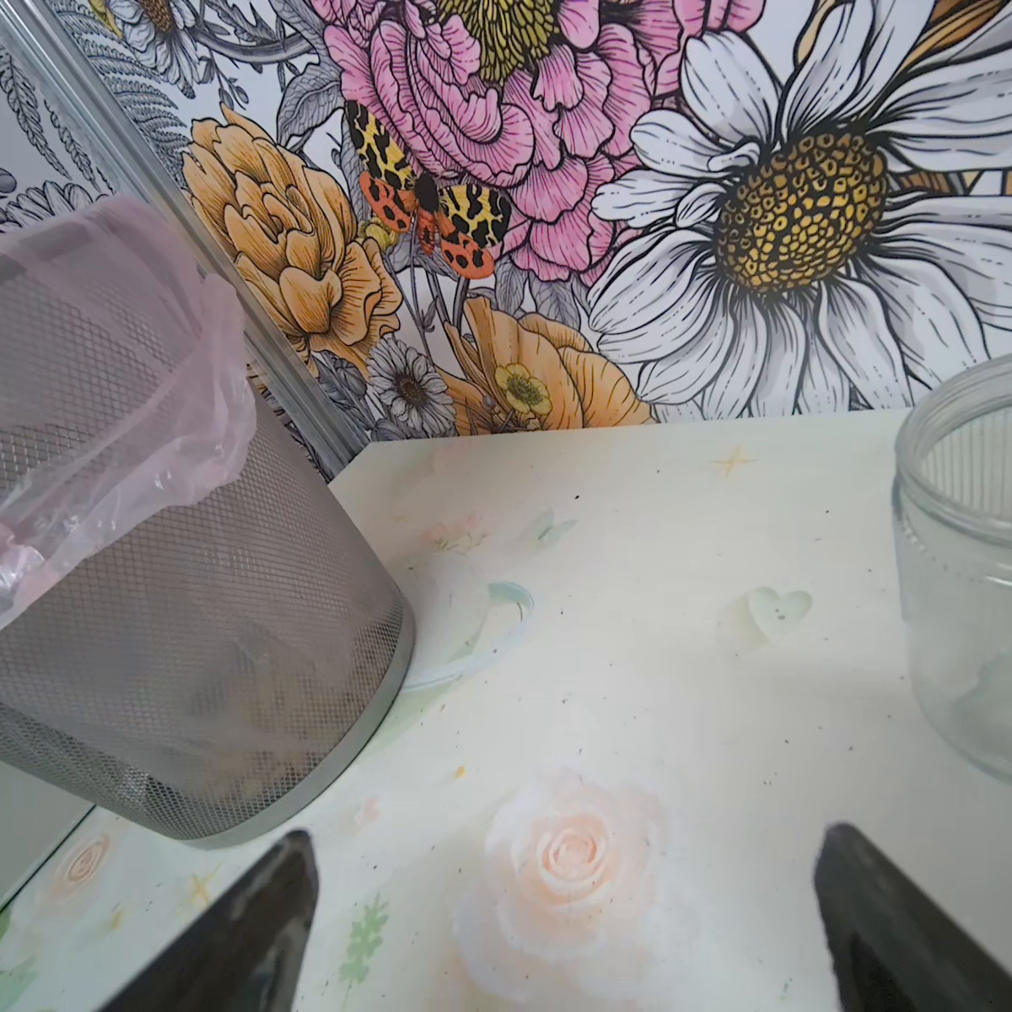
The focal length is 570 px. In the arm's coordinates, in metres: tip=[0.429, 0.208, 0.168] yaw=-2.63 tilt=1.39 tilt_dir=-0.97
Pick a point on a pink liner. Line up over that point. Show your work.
Pink liner: at (193, 376)
Spot straight below the gripper: below the image
Error right in the image ≈ -0.172 m
Error up in the image ≈ 0.209 m
Image right, in the arm's axes = (cos(yaw), sin(yaw)) = (cos(-2.63), sin(-2.63)) = (-0.872, -0.490)
Image up, in the arm's axes = (-sin(yaw), cos(yaw)) = (0.490, -0.872)
Move = error right × image right + error up × image up = -0.172 × (-0.872, -0.490) + 0.209 × (0.490, -0.872) = (0.252, -0.098) m
New position = tip + move = (0.429, 0.208) + (0.252, -0.098) = (0.681, 0.110) m
Distance to move = √(0.252² + (-0.098)²) = 0.270 m
Lined up already (within 0.02 m)? 0.270 ≥ 0.02, so no
